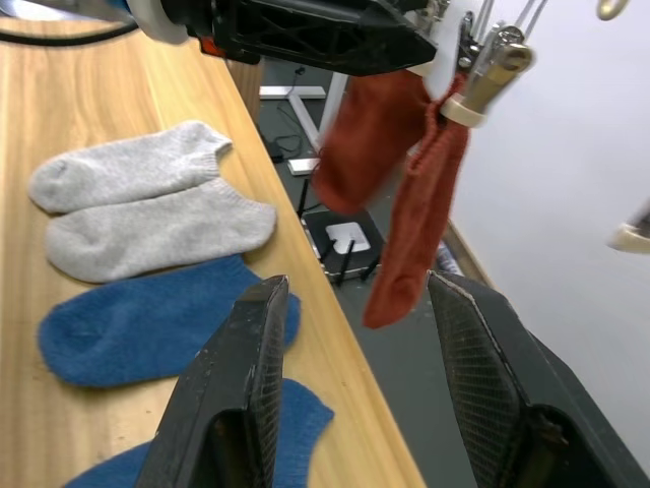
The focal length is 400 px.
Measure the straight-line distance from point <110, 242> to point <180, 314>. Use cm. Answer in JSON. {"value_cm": 9}
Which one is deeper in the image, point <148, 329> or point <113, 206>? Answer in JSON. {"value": "point <113, 206>"}
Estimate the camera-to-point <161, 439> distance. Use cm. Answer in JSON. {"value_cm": 6}
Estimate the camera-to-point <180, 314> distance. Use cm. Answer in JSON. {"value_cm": 29}
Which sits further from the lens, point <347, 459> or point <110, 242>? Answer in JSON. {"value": "point <110, 242>"}
